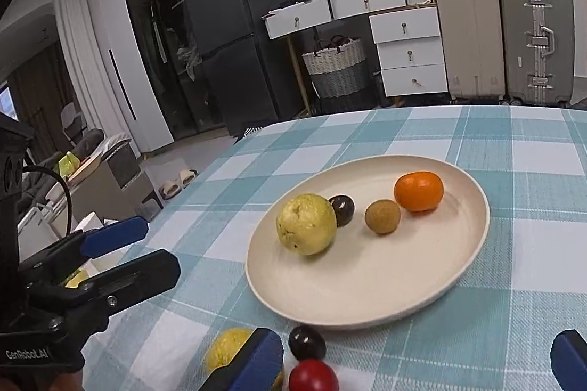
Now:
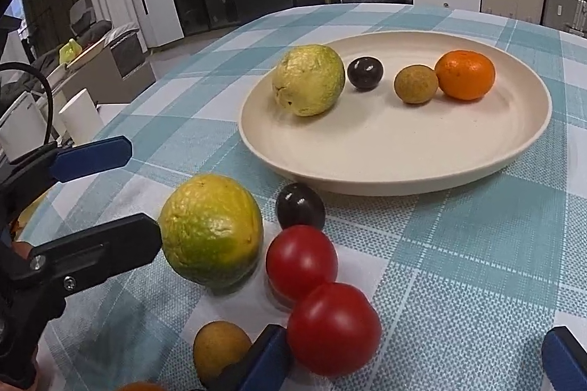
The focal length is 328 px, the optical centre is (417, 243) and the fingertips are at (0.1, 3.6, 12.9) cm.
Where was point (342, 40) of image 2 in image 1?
[316, 178]
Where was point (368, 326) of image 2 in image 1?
out of view
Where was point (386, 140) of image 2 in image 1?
[365, 275]
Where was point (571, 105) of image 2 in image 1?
[518, 196]
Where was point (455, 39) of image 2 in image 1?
[408, 158]
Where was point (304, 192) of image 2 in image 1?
[308, 332]
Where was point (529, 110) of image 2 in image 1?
[474, 218]
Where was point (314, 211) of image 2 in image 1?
[316, 345]
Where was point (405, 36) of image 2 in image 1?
[367, 163]
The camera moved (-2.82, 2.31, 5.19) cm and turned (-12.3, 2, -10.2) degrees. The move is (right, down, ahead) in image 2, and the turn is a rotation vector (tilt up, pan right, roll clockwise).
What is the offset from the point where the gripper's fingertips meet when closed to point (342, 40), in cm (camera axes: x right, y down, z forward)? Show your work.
In image 1: (316, 178)
Lens distortion: too large to triangulate
Depth by eye ≈ 22.9 cm
Right of the camera ≈ -6.2 cm
Down from the camera ≈ -16.9 cm
Offset = (right, down, depth) − fingertips = (-6.2, -16.9, 22.9) − (0.1, 3.6, 12.9) = (-6.3, -20.5, 10.0) cm
If I closed now, would that point be between the fingertips? no
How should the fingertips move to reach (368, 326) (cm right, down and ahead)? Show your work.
In image 1: out of view, so can't triangulate
Depth by eye ≈ 10.0 cm
Right of the camera = (x − centre x) × depth ÷ focal length = (368 − 417) × 10.0 ÷ 328 = -1.5 cm
Down from the camera = (y − centre y) × depth ÷ focal length = (326 − 243) × 10.0 ÷ 328 = 2.5 cm
Offset = (right, down, depth) − fingertips = (-1.5, 2.5, 10.0) − (0.1, 3.6, 12.9) = (-1.6, -1.1, -2.9) cm
If I closed now, would that point be between the fingertips? maybe
